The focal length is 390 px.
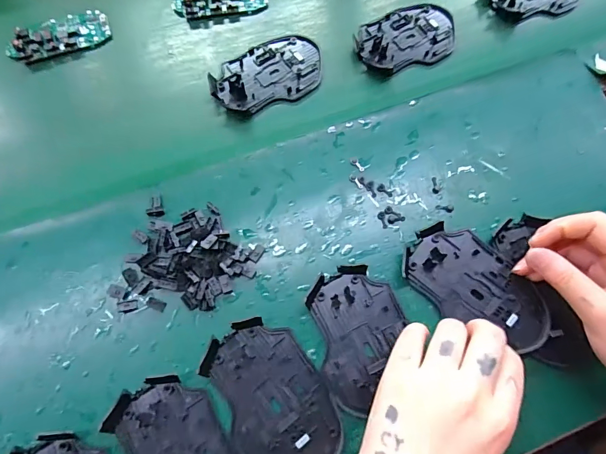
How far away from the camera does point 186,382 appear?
28.5cm

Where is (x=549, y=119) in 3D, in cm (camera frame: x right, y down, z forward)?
(23.9, -10.4, 37.8)

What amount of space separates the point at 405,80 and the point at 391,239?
173mm

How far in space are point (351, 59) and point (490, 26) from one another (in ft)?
0.534

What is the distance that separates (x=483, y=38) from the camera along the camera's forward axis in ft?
1.363

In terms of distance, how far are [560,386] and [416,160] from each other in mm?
429

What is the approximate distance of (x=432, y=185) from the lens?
344 millimetres

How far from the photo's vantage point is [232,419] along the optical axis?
0.908 feet

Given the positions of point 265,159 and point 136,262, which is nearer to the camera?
point 136,262

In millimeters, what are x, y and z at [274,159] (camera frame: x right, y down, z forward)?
(-26, -60, 346)

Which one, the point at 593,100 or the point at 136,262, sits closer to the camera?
the point at 136,262

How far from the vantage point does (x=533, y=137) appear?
371mm

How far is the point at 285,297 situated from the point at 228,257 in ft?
0.181

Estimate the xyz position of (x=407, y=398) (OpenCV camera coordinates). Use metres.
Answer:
(0.061, 0.100, 0.228)

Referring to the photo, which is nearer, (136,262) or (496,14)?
(136,262)

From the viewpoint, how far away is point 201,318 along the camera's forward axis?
300 millimetres

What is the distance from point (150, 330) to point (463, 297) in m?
0.244

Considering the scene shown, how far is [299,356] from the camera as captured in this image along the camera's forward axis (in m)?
0.294

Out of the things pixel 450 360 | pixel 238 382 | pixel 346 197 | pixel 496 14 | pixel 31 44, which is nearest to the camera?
pixel 450 360

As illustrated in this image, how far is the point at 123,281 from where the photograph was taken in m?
0.307

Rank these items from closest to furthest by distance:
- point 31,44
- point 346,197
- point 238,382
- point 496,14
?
point 238,382 < point 346,197 < point 31,44 < point 496,14

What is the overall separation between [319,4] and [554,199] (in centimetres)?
30.8

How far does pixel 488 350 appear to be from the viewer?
23.5 centimetres
